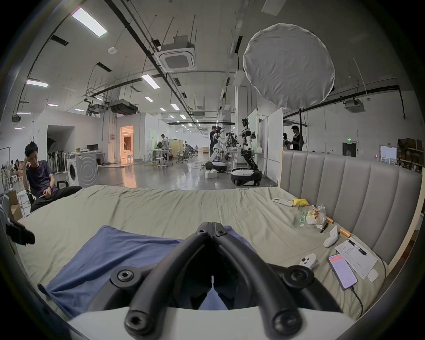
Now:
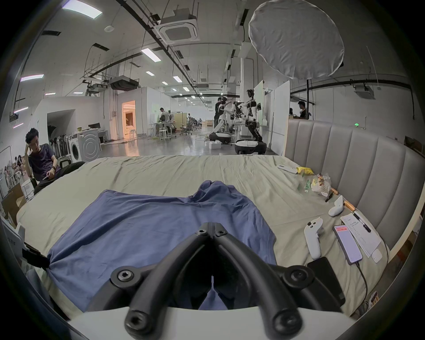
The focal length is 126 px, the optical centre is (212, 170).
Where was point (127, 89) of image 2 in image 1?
[126, 114]
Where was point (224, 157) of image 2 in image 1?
[220, 193]
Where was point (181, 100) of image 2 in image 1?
[178, 127]
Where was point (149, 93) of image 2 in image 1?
[148, 119]
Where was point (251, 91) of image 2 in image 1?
[245, 121]
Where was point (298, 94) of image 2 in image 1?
[290, 118]
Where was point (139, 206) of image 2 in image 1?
[140, 247]
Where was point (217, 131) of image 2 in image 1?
[213, 159]
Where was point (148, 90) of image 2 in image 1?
[147, 116]
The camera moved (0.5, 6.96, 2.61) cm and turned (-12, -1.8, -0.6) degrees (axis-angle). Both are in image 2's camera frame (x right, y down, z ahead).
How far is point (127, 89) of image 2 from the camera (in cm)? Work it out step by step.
Same point in image 1: (126, 114)
Lens distortion: too large to triangulate
Depth by eye ≈ 517.5 cm
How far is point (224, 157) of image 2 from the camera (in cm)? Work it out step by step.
Same point in image 1: (220, 193)
Lens distortion: small
Corrected for the turn = (220, 193) rotated by (12, 1.8, 0.6) degrees = (224, 166)
Shift in y = 166 − 157 = 9 px, too small to triangulate
Depth by eye ≈ 96.4 cm
